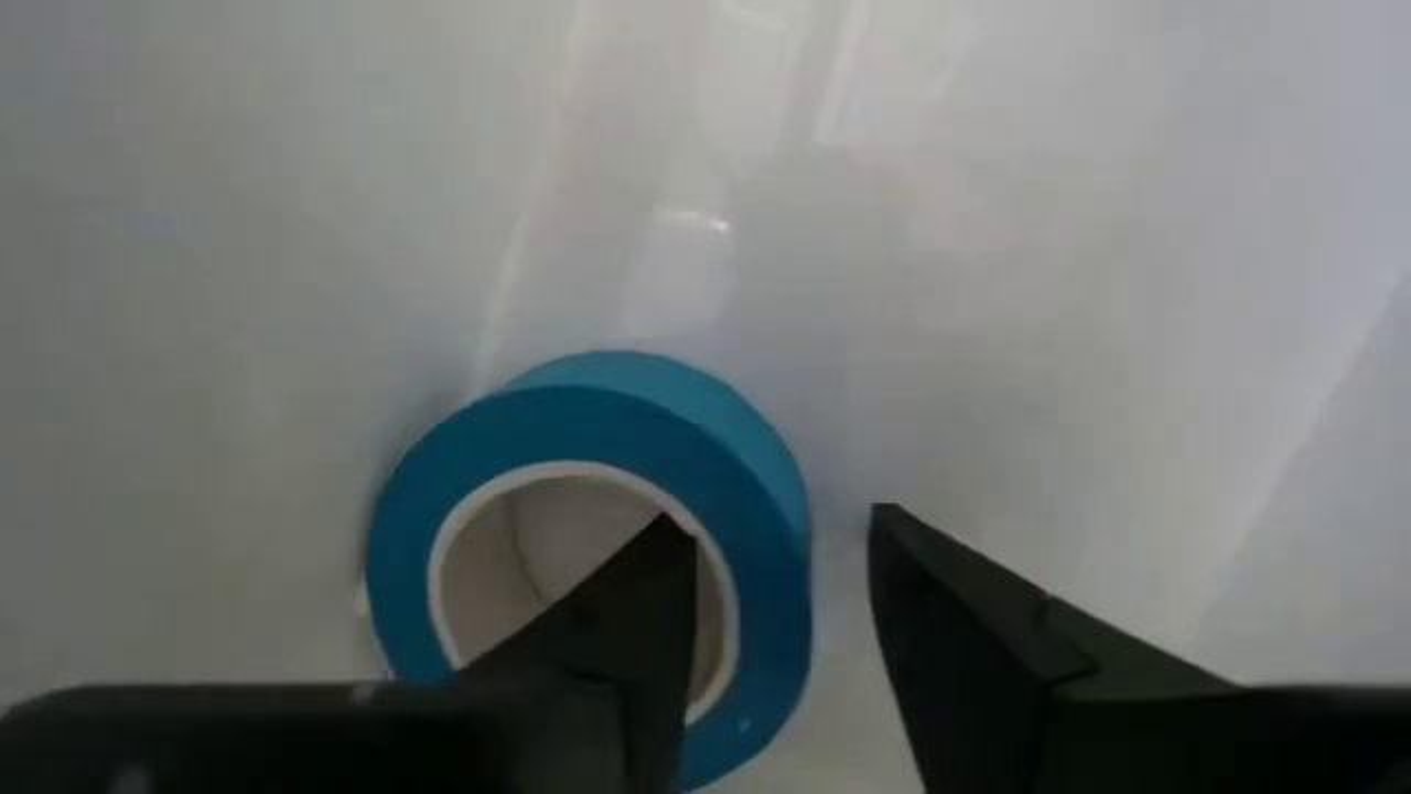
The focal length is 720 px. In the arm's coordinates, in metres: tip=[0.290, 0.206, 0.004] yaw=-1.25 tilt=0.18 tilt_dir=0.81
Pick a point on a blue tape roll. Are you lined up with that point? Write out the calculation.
Blue tape roll: pixel (660, 420)
Spot straight below the gripper: (777, 528)
Gap right in the picture ~ -0.015 m
Gap up in the picture ~ 0.021 m
Picture right, in the arm's axes = (cos(yaw), sin(yaw)) = (cos(-1.25), sin(-1.25)) = (0.315, -0.949)
Picture up, in the arm's axes = (-sin(yaw), cos(yaw)) = (0.949, 0.315)
Move = gap right * picture right + gap up * picture up = -0.015 * (0.315, -0.949) + 0.021 * (0.949, 0.315) = (0.015, 0.021) m
Goal = tip + move = (0.290, 0.206) + (0.015, 0.021) = (0.305, 0.227) m
Distance to move = sqrt(0.015**2 + 0.021**2) = 0.026 m
Lined up (within 0.02 m)? 0.026 >= 0.02, so no
